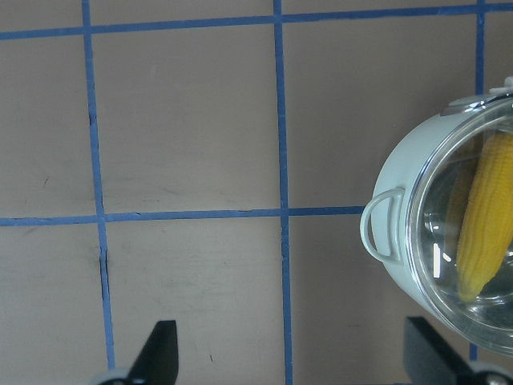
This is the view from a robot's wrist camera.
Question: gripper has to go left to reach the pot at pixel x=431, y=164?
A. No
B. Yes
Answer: A

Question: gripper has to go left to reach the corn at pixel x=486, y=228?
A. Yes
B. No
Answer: B

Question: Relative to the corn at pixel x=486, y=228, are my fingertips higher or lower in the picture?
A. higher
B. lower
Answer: B

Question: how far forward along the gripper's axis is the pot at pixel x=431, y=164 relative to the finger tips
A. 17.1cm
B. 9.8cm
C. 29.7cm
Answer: A

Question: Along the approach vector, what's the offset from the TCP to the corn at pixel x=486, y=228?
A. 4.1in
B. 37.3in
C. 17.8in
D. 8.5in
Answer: D

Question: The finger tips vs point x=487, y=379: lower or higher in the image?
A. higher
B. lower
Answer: A

